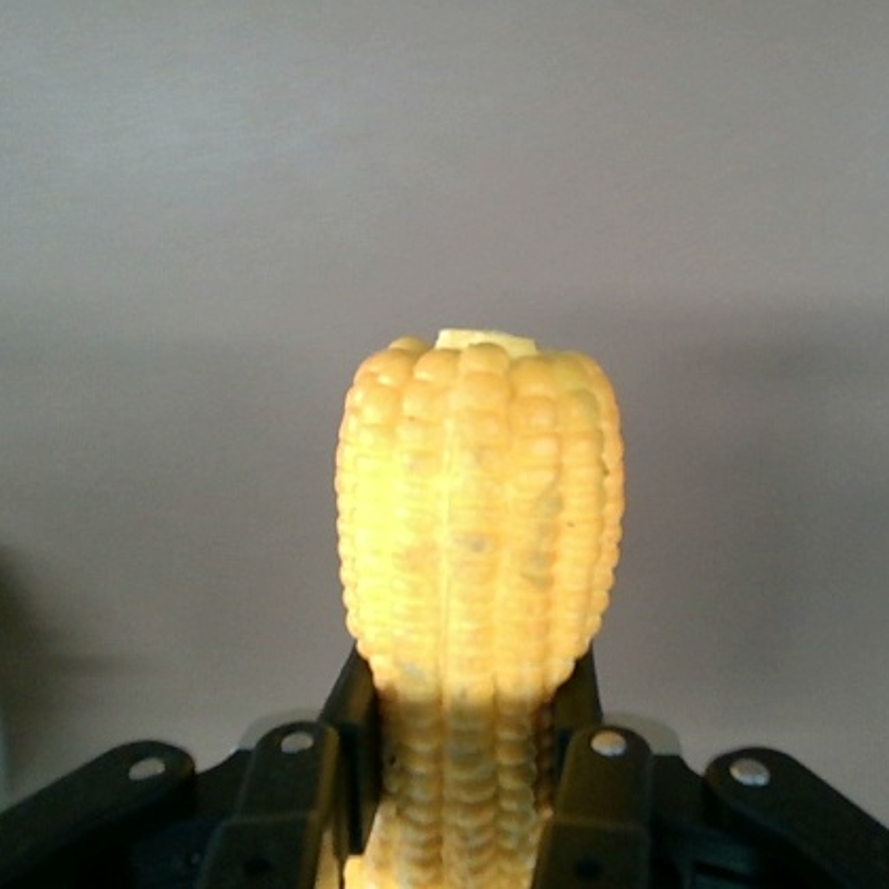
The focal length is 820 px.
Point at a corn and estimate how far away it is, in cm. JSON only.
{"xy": [477, 464], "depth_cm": 12.6}
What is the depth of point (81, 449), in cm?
33.8
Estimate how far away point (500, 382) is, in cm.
13.1
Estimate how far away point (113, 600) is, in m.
0.35
